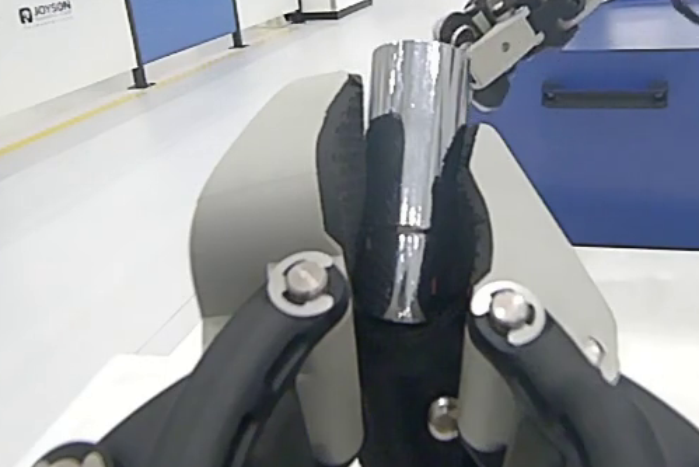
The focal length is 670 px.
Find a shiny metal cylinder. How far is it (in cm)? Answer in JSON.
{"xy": [415, 79], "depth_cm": 12.4}
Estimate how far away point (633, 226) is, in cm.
80.0
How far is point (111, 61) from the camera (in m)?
4.375
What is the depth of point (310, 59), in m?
5.086
